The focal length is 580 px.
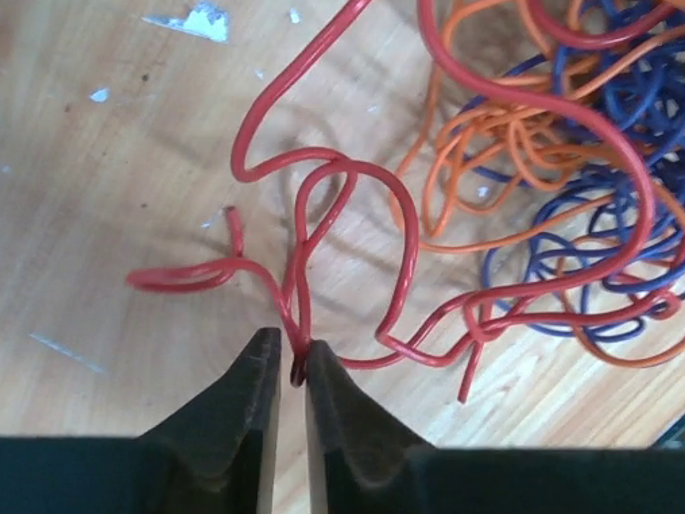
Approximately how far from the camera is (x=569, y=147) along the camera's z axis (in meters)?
0.15

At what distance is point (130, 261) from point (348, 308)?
63 millimetres

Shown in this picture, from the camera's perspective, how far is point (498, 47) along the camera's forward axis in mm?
150

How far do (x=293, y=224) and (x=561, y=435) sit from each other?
0.14 m

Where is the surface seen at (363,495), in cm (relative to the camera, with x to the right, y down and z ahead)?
(0.1, 1.8, 4.3)

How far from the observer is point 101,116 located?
0.429 feet

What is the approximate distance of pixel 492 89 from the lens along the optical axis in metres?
0.13

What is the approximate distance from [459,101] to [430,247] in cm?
4.0

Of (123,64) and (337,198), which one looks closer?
(123,64)

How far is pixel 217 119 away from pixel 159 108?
0.54 inches

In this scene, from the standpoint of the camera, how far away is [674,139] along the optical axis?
0.14 meters

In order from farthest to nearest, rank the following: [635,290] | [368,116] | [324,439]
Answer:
1. [635,290]
2. [368,116]
3. [324,439]

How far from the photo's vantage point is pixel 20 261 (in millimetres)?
140

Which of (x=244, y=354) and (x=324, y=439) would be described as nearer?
(x=324, y=439)

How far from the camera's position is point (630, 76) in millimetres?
139

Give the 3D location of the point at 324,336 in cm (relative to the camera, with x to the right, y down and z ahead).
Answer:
(-0.6, 2.4, 17.4)

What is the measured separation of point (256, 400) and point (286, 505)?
0.12m

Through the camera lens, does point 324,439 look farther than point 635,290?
No

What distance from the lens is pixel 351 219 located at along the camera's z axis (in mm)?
159

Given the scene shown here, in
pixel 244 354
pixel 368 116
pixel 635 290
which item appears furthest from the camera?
pixel 635 290

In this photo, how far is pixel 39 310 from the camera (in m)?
0.15

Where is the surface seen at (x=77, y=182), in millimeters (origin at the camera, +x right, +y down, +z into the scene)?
(-64, -18, 135)

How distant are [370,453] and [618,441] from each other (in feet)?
0.64
